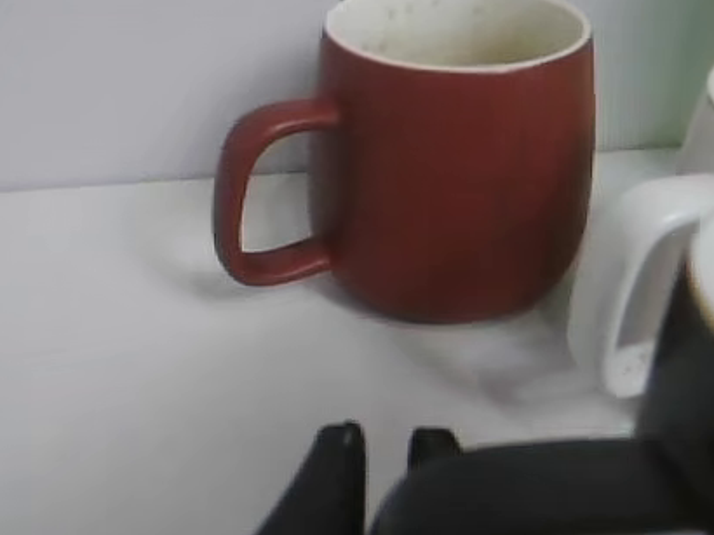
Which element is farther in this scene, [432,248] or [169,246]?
[169,246]

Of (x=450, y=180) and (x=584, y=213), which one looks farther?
(x=584, y=213)

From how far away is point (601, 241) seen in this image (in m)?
0.186

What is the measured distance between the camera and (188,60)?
317mm

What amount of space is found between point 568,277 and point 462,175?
6.9cm

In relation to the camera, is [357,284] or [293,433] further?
[357,284]

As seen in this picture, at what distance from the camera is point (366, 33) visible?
266mm

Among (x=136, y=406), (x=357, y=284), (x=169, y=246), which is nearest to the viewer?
(x=136, y=406)

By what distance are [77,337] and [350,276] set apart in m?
0.083

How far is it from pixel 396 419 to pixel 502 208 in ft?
0.212

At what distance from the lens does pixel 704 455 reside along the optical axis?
0.080 meters

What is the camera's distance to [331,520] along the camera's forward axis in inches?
3.56

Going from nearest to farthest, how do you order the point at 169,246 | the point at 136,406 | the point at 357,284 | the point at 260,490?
the point at 260,490 < the point at 136,406 < the point at 357,284 < the point at 169,246

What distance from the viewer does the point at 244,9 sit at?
310 mm

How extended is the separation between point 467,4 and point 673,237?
0.129 m

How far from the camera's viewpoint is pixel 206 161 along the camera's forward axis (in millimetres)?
339

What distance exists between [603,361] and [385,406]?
0.062m

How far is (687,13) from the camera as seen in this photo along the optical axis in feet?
1.105

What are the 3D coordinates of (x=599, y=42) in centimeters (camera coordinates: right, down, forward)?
(9.6, -8.9, 33.8)

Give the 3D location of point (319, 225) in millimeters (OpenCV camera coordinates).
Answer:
(-12, -13, 266)

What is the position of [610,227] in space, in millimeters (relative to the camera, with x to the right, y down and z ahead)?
(55, -9, 184)

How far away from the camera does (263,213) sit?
32.0cm

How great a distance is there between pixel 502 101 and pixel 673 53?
0.525 feet
